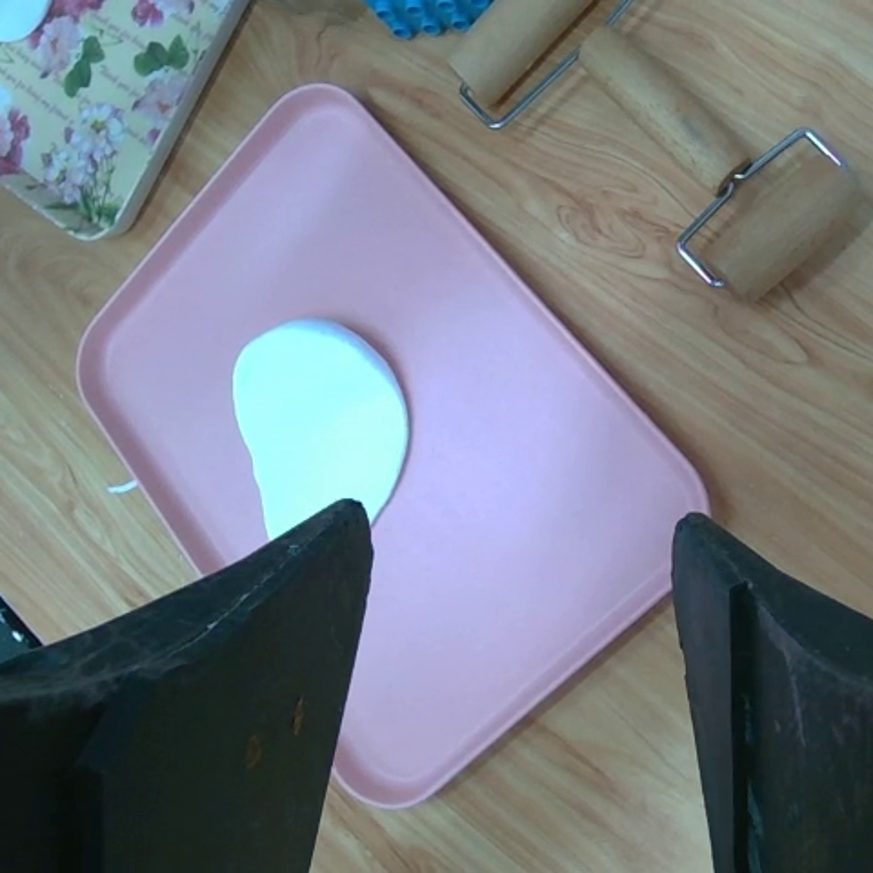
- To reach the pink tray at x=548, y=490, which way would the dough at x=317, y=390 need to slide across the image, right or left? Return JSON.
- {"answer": "right"}
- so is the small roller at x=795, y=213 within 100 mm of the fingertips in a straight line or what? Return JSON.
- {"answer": false}
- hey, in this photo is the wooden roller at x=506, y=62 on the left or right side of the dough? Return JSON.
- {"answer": "right"}
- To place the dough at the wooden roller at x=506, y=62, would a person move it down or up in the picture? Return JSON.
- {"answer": "up"}
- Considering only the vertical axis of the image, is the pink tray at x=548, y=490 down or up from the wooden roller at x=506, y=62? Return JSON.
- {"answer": "down"}
